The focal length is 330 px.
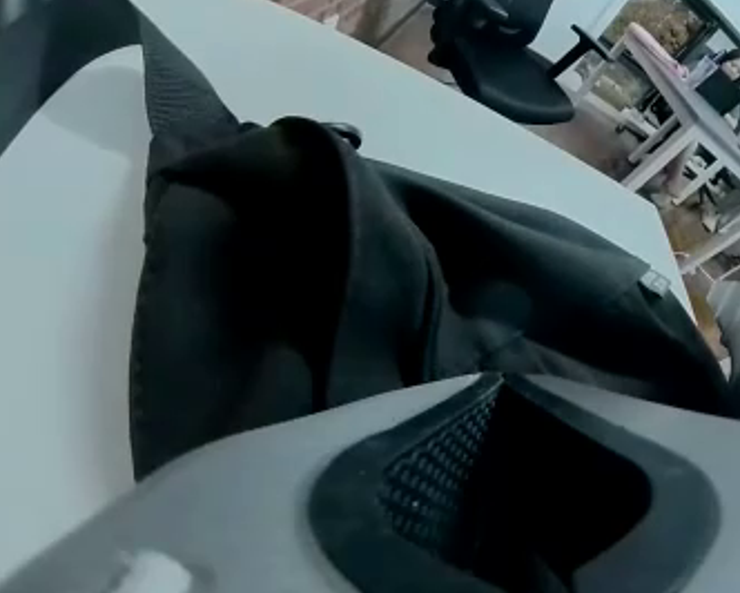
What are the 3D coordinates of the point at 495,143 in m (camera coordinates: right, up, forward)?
(0.079, 0.101, 0.196)

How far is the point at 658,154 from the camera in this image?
0.823 metres

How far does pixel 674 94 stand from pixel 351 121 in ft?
4.559

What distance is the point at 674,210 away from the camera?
1.675 m

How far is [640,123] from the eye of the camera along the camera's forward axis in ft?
6.100

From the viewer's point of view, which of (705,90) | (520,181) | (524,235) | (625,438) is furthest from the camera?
(705,90)

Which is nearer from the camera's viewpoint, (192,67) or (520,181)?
(192,67)

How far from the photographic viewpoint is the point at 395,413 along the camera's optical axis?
0.311ft

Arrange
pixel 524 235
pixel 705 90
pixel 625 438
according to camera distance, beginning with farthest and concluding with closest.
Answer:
pixel 705 90 > pixel 524 235 > pixel 625 438

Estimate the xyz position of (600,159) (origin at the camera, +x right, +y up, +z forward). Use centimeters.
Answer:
(141.4, 83.6, 164.2)

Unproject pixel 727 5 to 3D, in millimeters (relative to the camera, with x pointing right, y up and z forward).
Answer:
(2529, 2137, 922)

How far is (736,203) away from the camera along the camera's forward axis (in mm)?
1420

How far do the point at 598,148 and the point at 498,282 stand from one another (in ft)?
7.629

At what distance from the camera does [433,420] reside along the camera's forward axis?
0.089m

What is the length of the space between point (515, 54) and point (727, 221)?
83.31 inches

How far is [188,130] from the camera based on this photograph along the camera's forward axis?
123 millimetres

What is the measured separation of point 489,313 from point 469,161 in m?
0.103

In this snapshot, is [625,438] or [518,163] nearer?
[625,438]

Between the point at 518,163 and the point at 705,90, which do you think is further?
the point at 705,90

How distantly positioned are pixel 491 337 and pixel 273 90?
16.2 cm

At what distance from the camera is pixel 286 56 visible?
0.575ft

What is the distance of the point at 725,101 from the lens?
34.80 inches

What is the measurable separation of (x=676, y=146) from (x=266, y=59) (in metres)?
1.280
